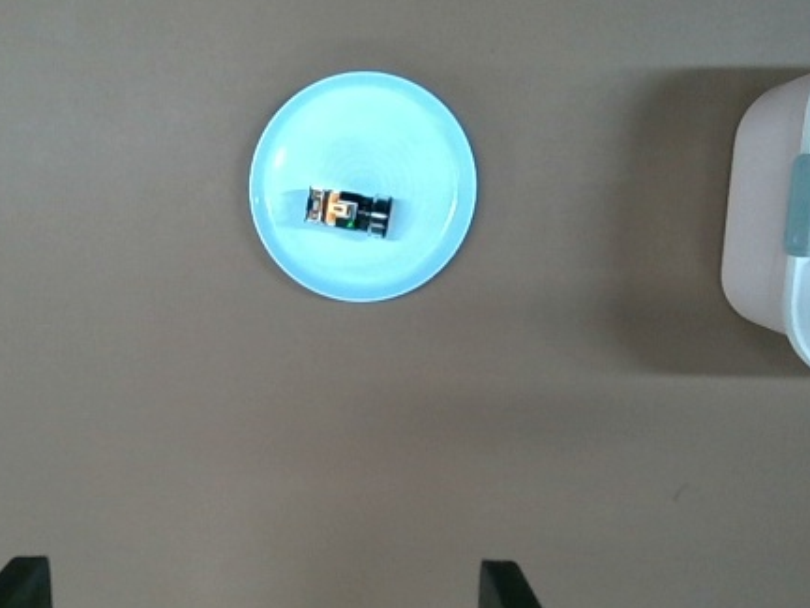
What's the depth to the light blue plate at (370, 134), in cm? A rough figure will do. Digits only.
60

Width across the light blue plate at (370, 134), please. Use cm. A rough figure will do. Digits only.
19

